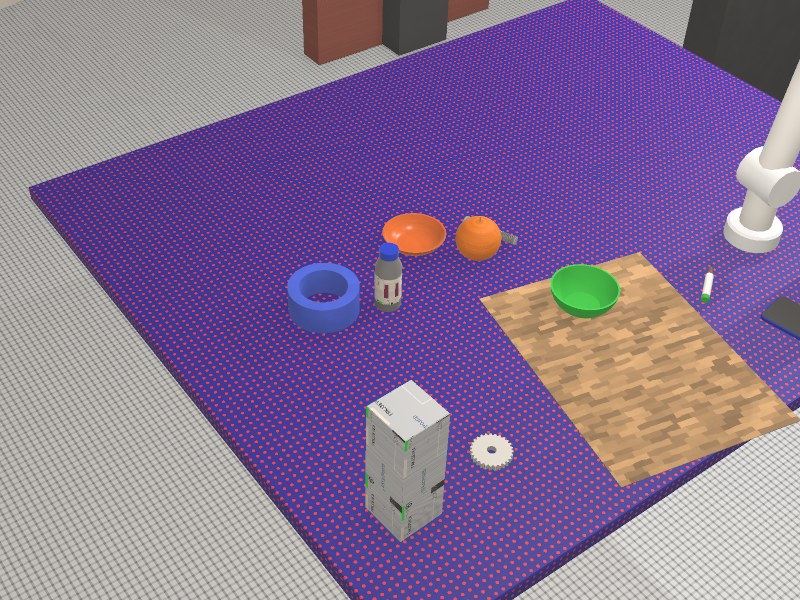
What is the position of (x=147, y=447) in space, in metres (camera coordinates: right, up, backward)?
(-0.581, -0.340, -2.497)

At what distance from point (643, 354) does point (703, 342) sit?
0.102 m

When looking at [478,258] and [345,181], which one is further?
[345,181]

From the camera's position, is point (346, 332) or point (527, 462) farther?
point (346, 332)

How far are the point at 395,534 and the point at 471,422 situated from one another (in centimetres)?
22.6

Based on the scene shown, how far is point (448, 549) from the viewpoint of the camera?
4.532ft

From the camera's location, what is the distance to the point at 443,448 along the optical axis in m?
1.328

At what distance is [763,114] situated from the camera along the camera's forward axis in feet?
7.141

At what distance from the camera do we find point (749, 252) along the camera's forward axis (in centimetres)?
184.4

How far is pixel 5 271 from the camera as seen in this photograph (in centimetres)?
294.3

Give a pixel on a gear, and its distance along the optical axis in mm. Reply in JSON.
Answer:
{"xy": [488, 458], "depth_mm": 1483}

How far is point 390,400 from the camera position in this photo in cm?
130.4

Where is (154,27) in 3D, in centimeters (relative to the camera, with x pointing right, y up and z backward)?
(-90.0, 99.9, -397.6)

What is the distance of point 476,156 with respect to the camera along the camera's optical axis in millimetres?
2039

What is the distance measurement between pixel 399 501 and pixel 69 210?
88.9cm

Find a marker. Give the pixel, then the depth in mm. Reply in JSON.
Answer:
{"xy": [707, 285], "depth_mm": 1759}

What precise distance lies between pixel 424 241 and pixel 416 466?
0.611 meters

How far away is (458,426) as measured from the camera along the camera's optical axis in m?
1.536

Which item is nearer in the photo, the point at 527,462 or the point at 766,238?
the point at 527,462
